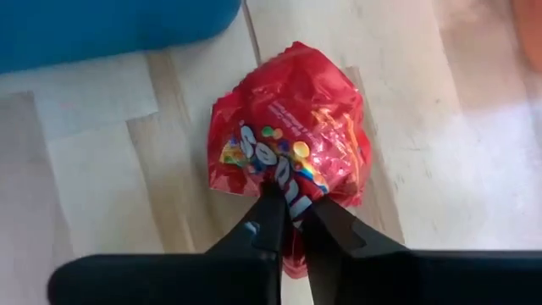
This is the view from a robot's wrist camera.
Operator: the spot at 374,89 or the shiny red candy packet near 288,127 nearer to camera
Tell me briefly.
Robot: That's the shiny red candy packet near 288,127.
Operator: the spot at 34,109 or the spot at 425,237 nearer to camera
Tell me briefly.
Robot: That's the spot at 34,109.
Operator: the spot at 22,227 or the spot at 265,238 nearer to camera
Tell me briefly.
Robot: That's the spot at 265,238.
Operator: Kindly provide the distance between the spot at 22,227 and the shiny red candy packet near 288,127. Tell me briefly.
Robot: About 109 mm.
